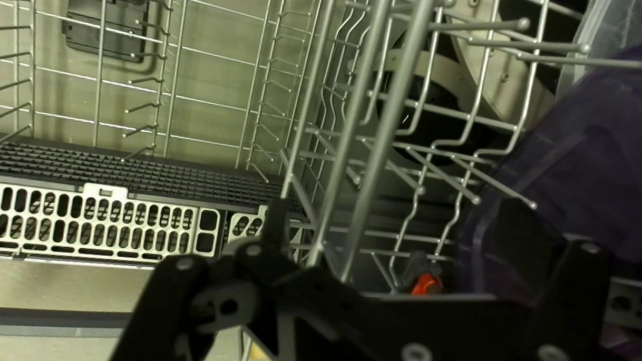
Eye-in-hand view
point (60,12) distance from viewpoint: 50.6 cm
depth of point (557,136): 23.5 cm
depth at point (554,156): 23.4 cm
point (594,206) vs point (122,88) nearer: point (594,206)
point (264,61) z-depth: 58.9 cm
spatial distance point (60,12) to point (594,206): 61.7 cm
